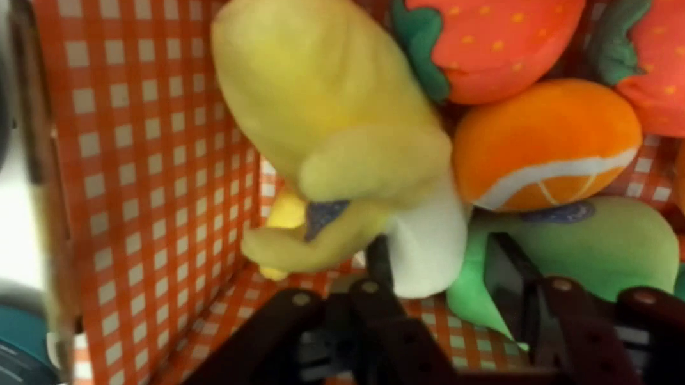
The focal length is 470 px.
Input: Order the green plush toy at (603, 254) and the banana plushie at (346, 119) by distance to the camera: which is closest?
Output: the banana plushie
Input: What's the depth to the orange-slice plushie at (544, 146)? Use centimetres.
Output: 13.7 centimetres
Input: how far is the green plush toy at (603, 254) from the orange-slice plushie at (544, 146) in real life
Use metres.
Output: 0.043 metres
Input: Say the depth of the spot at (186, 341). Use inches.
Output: 6.5 inches
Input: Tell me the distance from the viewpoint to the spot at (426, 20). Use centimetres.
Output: 13.0 centimetres
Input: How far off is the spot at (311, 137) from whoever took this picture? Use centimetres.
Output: 12.6 centimetres
